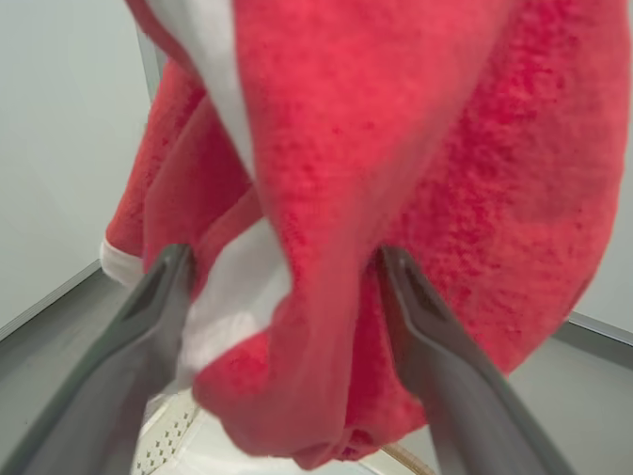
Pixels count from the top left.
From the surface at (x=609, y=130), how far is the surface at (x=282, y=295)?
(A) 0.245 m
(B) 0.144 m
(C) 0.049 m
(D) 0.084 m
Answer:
(D) 0.084 m
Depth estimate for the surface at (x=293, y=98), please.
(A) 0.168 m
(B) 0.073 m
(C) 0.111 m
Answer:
(B) 0.073 m
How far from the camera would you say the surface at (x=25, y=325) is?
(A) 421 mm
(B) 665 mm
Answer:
(B) 665 mm
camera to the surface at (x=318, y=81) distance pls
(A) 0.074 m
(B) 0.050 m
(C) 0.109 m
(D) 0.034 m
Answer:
(A) 0.074 m
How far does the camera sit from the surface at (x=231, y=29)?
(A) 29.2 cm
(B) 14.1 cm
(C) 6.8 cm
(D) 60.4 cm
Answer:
(C) 6.8 cm
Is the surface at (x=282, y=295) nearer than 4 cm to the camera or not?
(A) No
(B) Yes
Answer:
(A) No
